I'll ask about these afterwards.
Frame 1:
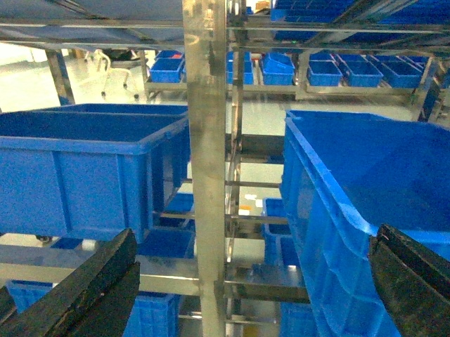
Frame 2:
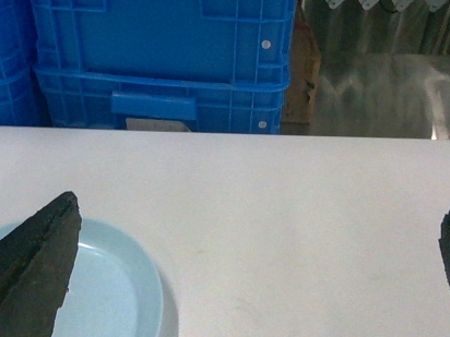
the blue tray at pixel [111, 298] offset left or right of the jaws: Left 9.2 cm.
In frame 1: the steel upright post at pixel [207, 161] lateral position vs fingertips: Left 3.4 cm.
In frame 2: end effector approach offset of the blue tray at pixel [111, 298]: 12.9 cm.
